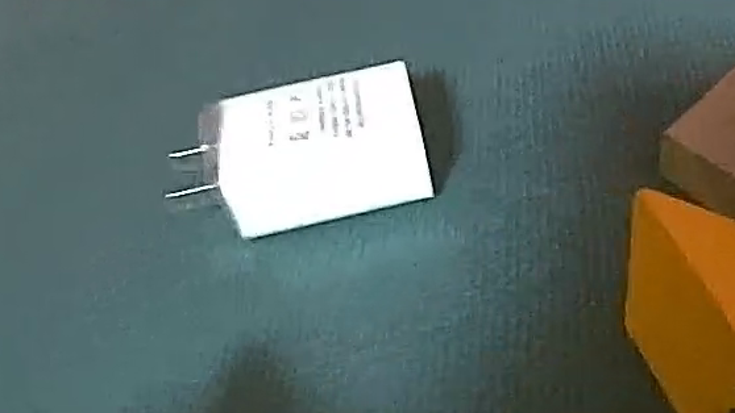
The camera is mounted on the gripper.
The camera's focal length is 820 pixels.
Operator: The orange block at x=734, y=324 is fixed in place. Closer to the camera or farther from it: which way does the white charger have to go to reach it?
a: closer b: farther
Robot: a
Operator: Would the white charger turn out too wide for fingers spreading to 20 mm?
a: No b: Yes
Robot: b
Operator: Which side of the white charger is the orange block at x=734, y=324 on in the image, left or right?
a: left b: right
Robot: b
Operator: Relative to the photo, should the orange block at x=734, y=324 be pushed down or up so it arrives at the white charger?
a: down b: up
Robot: b
